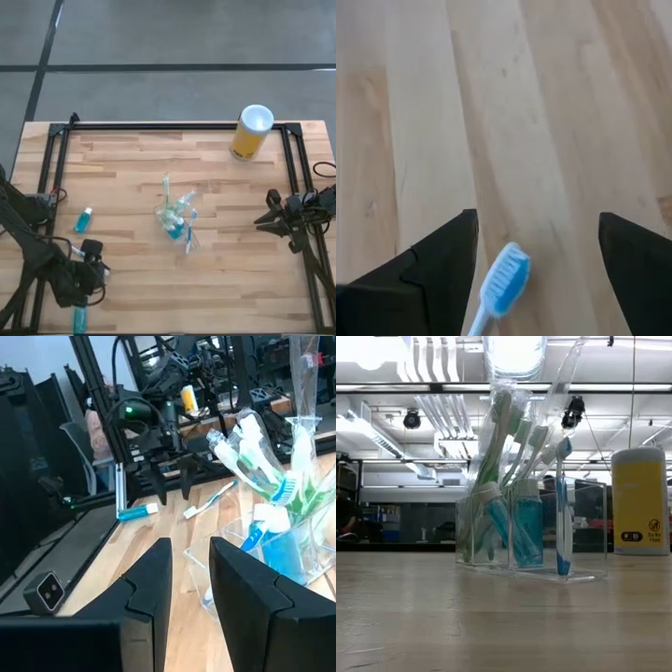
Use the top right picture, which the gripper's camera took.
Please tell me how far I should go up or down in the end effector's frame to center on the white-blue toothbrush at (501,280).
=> Down by 3.9 centimetres.
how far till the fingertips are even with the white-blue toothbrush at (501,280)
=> Approx. 1.6 centimetres.
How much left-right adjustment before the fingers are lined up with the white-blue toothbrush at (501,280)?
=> Left by 1.5 centimetres.
